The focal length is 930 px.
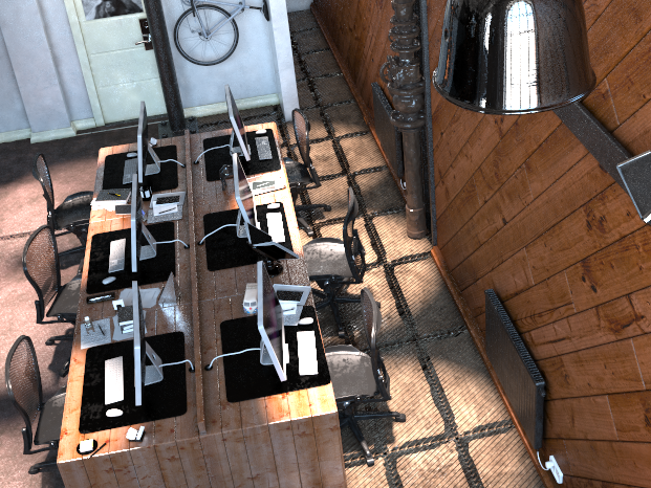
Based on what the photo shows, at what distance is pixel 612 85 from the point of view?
406 cm

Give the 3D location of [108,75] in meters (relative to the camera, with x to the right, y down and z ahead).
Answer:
(-2.55, -1.98, 10.95)

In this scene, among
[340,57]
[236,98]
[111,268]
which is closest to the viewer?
[111,268]

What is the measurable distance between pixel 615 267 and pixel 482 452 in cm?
246

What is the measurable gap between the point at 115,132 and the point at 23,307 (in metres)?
3.27

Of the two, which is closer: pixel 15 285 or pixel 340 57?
pixel 15 285

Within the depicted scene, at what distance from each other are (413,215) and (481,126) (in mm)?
2344

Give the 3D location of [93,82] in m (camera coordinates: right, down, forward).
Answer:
(-2.72, -1.90, 10.93)

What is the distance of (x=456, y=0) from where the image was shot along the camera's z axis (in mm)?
2391

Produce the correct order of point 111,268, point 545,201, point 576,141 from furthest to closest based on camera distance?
point 111,268 > point 545,201 > point 576,141

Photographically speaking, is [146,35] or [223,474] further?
[146,35]

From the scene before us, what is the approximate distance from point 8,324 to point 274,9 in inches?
171

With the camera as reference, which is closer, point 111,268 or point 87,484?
point 87,484

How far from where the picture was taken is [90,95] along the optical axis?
11014 mm

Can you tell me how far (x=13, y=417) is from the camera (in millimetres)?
7258

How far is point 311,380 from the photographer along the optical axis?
20.2 feet

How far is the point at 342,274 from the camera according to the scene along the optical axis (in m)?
7.52

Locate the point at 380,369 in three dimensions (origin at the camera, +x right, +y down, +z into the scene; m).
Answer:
(0.37, 0.85, 6.39)

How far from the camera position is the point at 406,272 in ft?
27.1

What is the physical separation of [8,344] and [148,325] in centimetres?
183

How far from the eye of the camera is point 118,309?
6853mm

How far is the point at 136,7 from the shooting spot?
415 inches

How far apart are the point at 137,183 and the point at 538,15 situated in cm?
555
